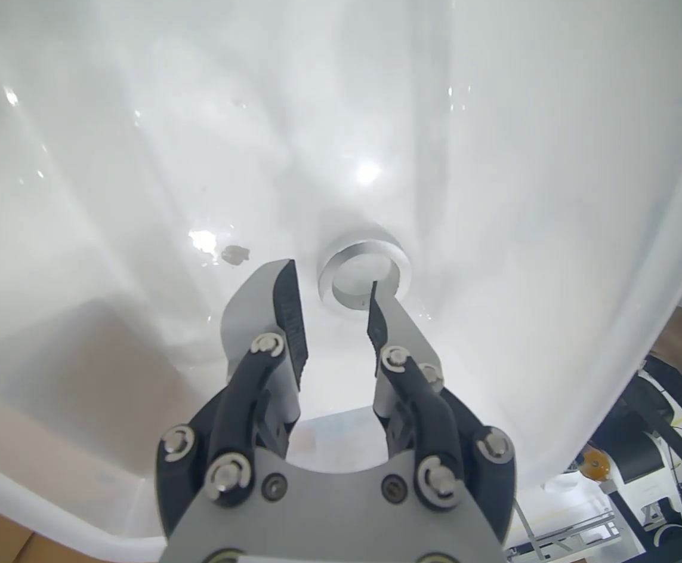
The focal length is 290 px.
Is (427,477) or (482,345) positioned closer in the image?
(427,477)

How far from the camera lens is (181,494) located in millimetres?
60

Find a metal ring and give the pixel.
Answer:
(361, 245)

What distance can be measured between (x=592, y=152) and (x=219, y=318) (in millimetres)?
220

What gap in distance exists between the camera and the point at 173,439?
7.0 cm

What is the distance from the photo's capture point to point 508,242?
168mm

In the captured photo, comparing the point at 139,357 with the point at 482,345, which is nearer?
the point at 139,357

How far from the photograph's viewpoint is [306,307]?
16.8 cm

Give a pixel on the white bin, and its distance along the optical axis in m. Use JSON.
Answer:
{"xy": [122, 151], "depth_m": 0.111}

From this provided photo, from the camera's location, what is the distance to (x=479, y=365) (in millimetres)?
222

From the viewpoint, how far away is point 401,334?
0.104 metres

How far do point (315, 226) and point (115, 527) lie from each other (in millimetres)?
158

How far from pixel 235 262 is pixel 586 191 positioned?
194 mm

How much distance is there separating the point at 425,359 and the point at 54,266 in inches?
6.08

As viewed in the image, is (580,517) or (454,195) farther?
(580,517)

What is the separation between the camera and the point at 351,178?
5.31 inches

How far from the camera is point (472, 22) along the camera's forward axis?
0.110m

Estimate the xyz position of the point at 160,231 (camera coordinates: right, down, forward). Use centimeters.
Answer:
(-8.7, -2.4, 13.1)

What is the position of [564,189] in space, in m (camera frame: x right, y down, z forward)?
(0.120, -0.049, 0.156)
